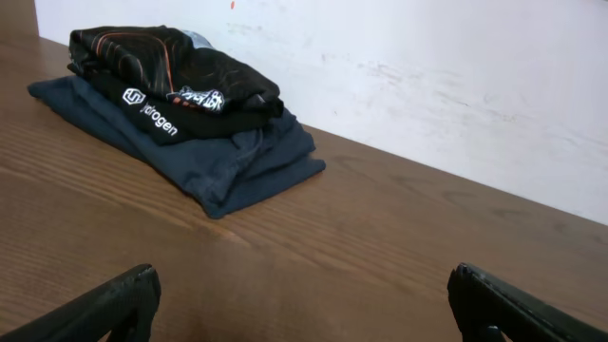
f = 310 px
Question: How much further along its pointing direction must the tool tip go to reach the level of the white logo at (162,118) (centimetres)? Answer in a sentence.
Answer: Along the tool axis, the white logo at (162,118) sits beyond the tool tip by 24.8 cm.

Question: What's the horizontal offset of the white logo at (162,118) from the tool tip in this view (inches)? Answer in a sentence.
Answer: Taken left-right from the claw, the white logo at (162,118) is located 6.0 in to the left.

